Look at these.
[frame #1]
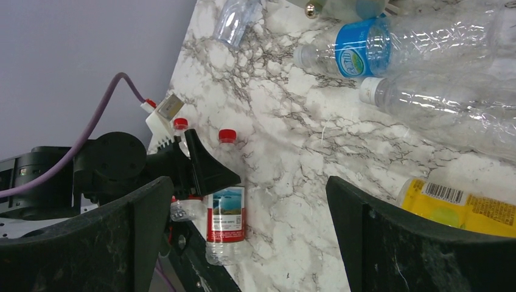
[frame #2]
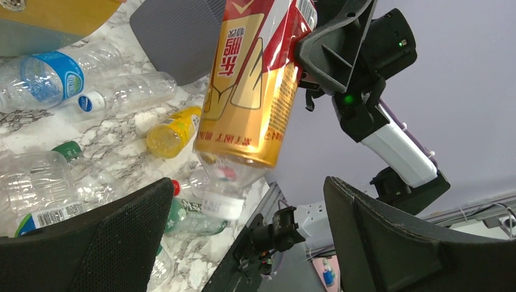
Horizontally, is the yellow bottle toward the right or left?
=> left
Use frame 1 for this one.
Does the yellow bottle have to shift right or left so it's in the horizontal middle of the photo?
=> left
